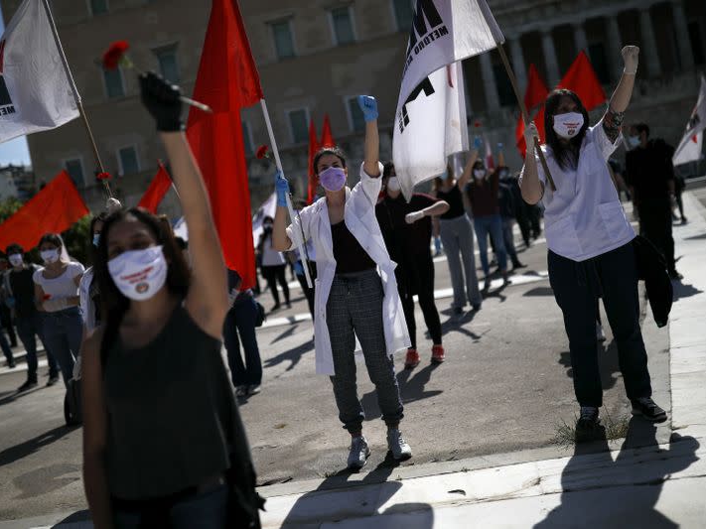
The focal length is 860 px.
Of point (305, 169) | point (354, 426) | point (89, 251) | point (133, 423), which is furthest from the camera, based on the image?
point (305, 169)

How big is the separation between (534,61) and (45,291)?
149 feet

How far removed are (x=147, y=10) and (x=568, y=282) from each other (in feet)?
147

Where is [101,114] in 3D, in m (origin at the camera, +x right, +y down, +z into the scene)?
(-13.69, -8.17, 46.91)

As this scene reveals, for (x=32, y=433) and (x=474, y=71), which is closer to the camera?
(x=32, y=433)

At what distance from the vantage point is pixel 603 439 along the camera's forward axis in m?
4.89

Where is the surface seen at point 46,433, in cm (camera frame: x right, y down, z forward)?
(-303, 167, 849)

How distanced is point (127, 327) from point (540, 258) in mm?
14054

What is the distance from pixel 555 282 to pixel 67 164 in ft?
150

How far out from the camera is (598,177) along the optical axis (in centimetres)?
507

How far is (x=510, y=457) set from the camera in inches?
195

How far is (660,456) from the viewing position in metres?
4.37

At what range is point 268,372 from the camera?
974cm

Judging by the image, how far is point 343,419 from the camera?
5402 mm

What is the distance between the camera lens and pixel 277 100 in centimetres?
4566

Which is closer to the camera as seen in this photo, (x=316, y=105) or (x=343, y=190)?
(x=343, y=190)

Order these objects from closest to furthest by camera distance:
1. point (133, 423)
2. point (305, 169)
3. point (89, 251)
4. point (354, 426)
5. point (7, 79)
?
point (133, 423)
point (89, 251)
point (354, 426)
point (7, 79)
point (305, 169)

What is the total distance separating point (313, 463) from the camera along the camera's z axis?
18.9ft

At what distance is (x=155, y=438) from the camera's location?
2500 mm

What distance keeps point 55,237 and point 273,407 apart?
290 centimetres

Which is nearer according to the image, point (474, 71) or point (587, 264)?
point (587, 264)

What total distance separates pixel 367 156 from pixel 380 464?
1.91 metres

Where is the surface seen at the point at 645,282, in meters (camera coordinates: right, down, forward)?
(1.82, 0.11, 5.38)
